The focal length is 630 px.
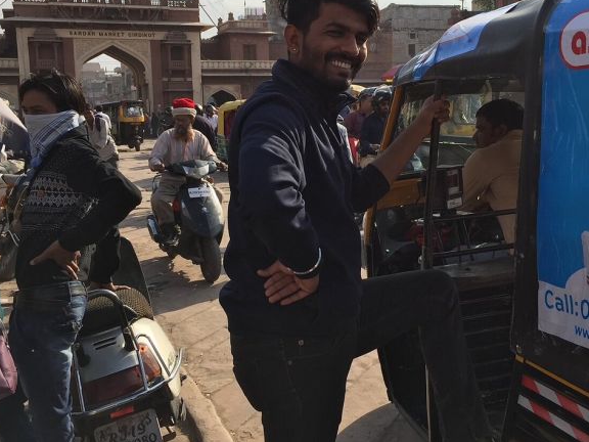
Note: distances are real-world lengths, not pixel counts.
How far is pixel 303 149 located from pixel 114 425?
1.72 metres

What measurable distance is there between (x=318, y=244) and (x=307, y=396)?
492 millimetres

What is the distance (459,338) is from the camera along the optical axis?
2.08 m

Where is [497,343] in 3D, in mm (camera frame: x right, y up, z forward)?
(910, -547, 2775)

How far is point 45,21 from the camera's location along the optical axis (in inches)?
1444

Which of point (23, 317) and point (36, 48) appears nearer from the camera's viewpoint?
point (23, 317)

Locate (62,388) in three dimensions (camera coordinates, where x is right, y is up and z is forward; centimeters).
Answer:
(-88, -64, 250)

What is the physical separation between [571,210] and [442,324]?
2.31 ft

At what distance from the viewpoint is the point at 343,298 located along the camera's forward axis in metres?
1.72

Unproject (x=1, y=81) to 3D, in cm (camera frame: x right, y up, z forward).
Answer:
(-1699, 815, 3758)

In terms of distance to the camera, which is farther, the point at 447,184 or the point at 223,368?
the point at 223,368

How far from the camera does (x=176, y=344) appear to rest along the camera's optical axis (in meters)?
4.82

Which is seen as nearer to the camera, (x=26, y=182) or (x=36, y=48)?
(x=26, y=182)

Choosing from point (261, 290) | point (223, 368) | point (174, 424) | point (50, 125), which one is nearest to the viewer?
point (261, 290)

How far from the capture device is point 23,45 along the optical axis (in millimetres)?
36780

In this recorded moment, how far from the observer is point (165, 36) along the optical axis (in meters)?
38.3

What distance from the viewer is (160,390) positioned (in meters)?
2.87

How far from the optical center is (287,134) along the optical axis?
1.59 metres

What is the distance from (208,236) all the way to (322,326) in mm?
4418

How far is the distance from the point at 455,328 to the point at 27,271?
1.61 meters

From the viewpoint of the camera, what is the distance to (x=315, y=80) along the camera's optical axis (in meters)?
1.78

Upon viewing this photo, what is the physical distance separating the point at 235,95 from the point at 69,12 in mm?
10642

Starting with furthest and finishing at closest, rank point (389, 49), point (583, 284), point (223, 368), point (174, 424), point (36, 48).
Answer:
point (389, 49) → point (36, 48) → point (223, 368) → point (174, 424) → point (583, 284)
